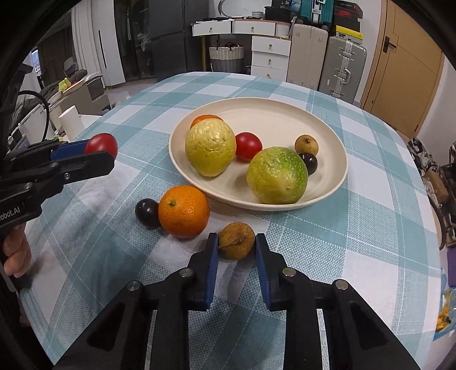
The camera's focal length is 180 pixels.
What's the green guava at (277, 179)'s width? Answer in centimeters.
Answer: I'd say 5.0 centimeters.
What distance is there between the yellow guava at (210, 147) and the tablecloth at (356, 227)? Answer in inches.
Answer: My estimate is 6.5 inches.
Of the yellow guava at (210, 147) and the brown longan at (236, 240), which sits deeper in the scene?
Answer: My answer is the yellow guava.
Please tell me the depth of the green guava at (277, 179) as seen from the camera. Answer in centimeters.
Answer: Around 12.1 centimeters.
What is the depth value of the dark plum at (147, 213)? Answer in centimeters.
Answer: 13.0 centimeters.
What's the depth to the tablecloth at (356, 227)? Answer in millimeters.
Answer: That's 148 millimeters.
